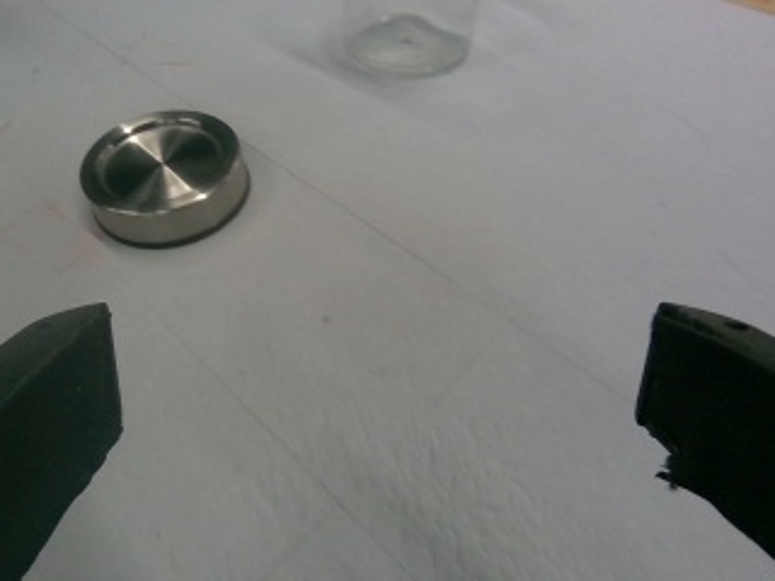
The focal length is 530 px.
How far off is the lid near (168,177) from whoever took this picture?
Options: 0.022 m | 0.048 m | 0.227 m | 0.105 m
0.227 m
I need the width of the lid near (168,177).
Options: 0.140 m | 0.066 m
0.066 m
